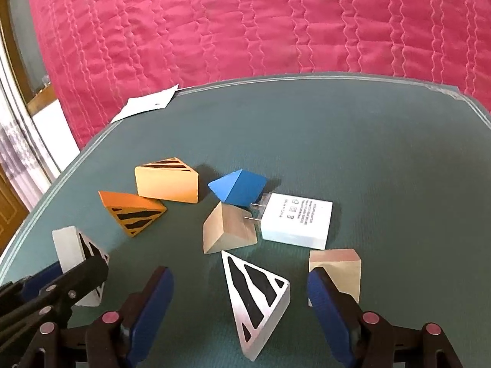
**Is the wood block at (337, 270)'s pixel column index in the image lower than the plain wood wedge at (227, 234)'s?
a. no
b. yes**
a.

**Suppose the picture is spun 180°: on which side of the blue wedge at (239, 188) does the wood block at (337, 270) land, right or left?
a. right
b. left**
b.

